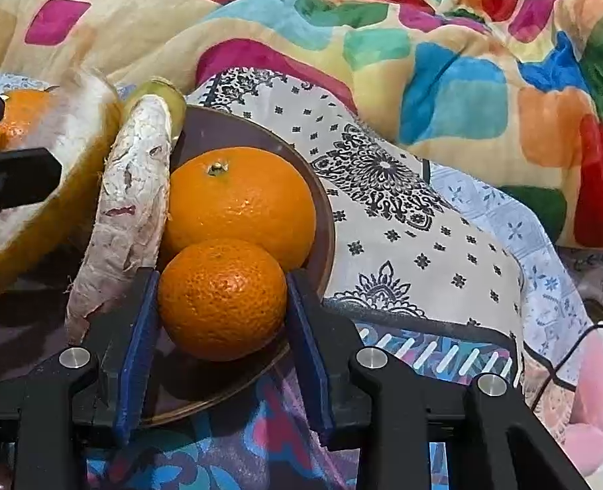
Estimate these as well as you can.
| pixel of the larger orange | <240, 200> |
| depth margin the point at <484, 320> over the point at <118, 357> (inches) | 3.7 |
